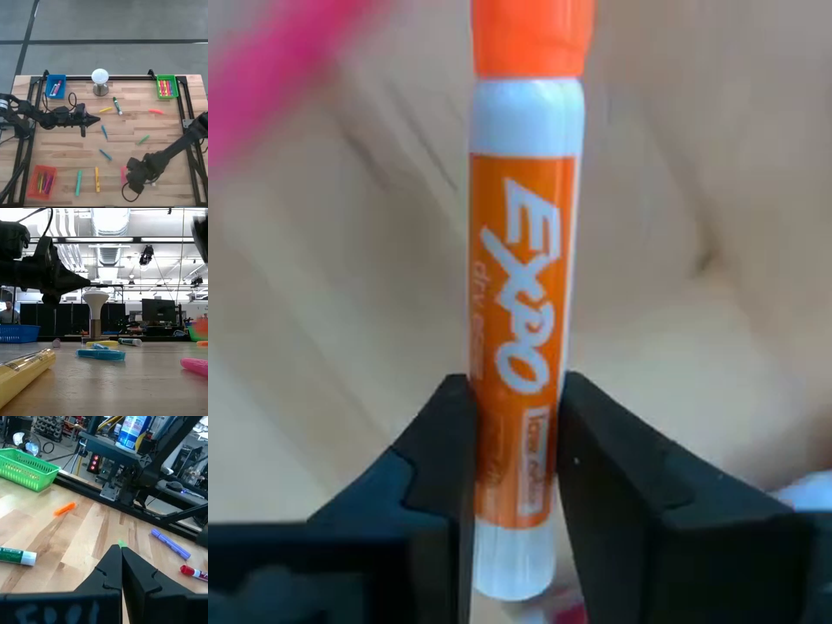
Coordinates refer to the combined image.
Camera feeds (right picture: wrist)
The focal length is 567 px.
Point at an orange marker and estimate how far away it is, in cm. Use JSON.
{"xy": [524, 297], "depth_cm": 8.2}
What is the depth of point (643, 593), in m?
0.065
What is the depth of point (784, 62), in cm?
10.5
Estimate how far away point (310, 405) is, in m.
0.146
